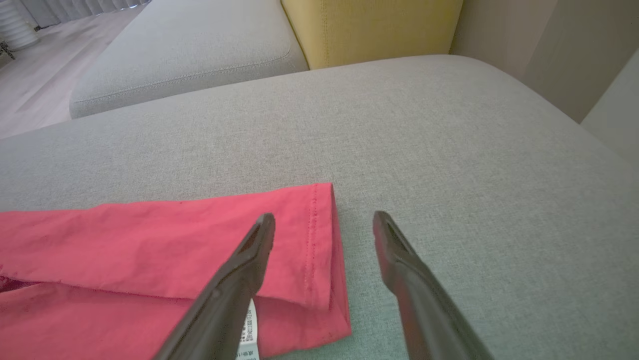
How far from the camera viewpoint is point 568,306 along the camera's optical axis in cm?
16.1

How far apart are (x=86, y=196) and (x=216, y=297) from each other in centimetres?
27.6

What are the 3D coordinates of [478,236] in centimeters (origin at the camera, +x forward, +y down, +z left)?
(19.4, 2.9, -12.6)

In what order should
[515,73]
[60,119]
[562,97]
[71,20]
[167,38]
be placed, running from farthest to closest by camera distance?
[71,20] > [60,119] > [167,38] > [562,97] > [515,73]

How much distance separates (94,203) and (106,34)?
2.87 meters

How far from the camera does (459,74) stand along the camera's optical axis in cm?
36.4

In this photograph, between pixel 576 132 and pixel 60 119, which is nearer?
pixel 576 132

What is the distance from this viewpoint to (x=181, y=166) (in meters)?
0.26

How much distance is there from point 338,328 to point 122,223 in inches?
7.76

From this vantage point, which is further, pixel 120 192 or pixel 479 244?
pixel 120 192

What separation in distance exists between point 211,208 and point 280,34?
583mm

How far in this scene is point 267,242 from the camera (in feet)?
0.30

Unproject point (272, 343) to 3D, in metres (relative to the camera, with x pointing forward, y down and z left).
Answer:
(0.153, 0.090, 0.030)

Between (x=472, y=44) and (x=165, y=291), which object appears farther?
(x=472, y=44)

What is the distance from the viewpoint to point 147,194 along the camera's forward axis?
0.24 metres

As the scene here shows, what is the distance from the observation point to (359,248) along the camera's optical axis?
19.4 centimetres

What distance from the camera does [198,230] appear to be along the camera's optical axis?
189 mm

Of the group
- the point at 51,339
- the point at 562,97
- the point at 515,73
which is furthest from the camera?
the point at 562,97

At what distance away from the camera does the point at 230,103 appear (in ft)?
1.11

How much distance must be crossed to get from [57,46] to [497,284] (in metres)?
3.42

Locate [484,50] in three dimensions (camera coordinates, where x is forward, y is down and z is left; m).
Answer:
(0.470, -0.294, -0.324)

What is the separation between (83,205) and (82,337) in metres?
0.14

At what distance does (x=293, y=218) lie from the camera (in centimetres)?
18.6
